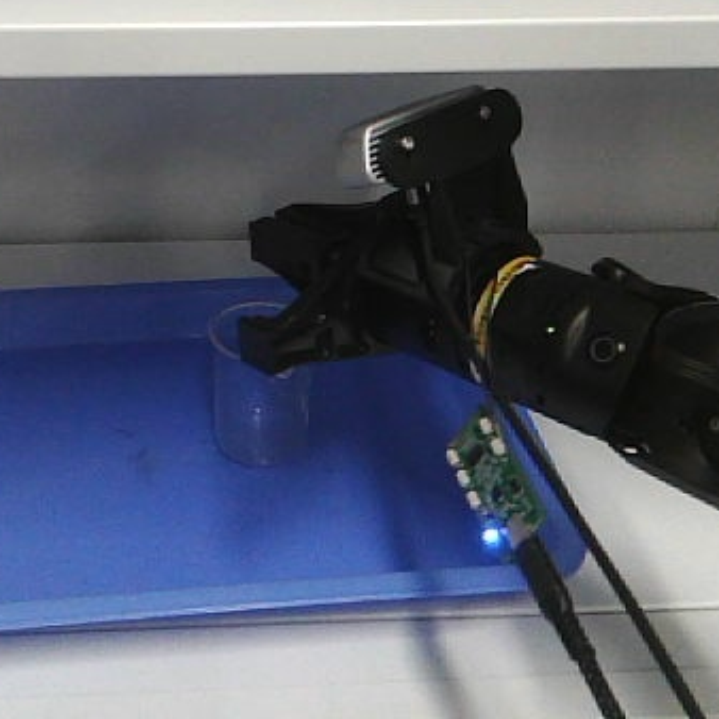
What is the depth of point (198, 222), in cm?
80.9
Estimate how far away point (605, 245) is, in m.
0.791
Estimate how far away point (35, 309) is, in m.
0.658
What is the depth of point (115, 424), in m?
0.596
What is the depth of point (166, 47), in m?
0.363
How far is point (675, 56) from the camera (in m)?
0.376
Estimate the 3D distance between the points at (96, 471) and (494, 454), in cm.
26.7
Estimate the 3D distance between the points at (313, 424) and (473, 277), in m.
0.221
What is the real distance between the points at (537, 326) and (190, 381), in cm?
29.6
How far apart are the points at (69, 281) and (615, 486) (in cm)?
38.6
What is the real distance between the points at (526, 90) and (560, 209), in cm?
10.3
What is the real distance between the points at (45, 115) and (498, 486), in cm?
49.4
